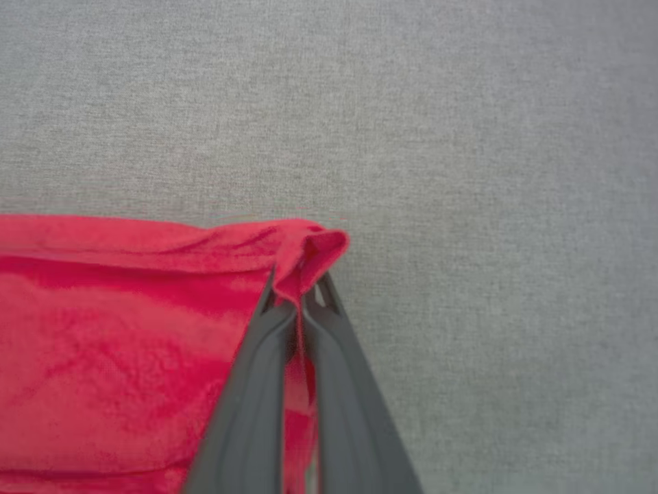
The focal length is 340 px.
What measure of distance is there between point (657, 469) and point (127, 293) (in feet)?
0.894

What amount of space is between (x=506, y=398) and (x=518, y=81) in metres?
0.170

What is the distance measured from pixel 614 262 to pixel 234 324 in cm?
19.4

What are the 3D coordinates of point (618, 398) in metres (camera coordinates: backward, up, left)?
(-0.172, -0.074, -0.141)

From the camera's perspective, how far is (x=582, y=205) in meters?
0.186

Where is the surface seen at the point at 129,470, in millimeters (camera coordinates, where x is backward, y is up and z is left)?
(-149, -106, 94)

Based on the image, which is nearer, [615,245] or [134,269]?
[134,269]

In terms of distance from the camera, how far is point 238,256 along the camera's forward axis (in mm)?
153

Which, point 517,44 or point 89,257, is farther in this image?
point 517,44

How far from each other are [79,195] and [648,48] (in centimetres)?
34.9

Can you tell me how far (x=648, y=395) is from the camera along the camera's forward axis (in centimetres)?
17.3

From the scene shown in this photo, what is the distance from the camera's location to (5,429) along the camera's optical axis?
5.74 inches

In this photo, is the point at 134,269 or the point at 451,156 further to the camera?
the point at 451,156

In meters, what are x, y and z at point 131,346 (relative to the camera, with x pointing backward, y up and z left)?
(-0.154, -0.048, 0.095)

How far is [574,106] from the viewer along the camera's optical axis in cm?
19.8

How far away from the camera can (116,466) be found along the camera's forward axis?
0.486 ft

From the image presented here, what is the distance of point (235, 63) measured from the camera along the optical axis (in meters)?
0.187

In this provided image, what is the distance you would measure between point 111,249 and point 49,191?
0.191ft

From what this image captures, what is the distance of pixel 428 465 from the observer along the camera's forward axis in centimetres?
16.1

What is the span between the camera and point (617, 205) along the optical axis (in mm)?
189

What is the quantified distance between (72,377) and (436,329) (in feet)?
0.589
